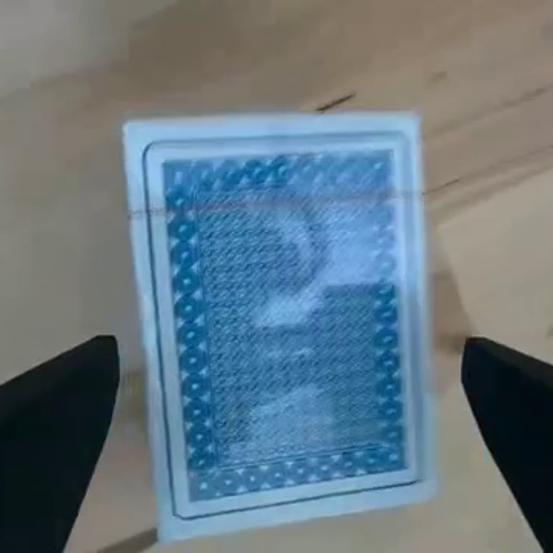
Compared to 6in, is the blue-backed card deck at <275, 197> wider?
no

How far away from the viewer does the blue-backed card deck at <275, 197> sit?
10.3cm

